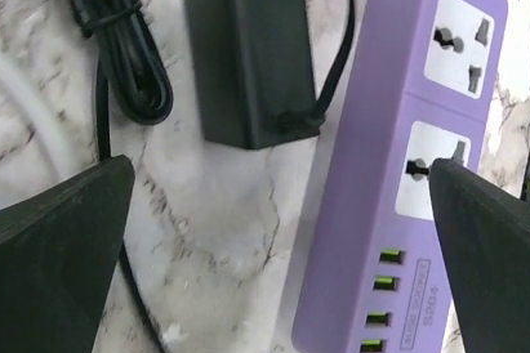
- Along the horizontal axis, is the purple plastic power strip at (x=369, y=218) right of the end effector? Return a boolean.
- true
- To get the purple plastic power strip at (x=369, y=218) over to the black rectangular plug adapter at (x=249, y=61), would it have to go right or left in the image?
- left
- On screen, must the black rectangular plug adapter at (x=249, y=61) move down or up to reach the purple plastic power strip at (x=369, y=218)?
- down
